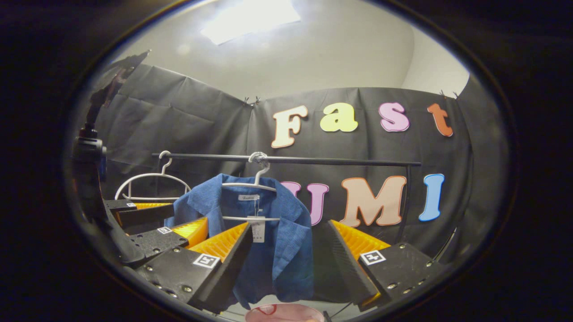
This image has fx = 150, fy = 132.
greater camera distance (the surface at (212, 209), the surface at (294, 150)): The surface at (294, 150).
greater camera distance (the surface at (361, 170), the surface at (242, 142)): The surface at (242, 142).
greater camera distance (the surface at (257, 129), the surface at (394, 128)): The surface at (257, 129).
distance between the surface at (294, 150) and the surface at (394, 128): 64.5cm.
